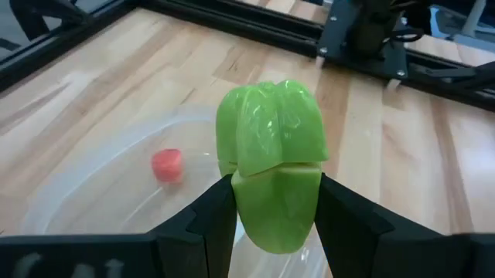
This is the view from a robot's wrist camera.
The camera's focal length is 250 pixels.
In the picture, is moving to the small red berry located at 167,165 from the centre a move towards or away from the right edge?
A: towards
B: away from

B

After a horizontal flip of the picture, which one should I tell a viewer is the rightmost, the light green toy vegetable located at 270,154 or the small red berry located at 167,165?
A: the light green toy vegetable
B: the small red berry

B

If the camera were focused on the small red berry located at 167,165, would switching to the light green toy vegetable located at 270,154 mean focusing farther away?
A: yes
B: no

B

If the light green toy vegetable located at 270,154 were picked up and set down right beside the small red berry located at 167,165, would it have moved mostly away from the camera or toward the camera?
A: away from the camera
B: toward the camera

A

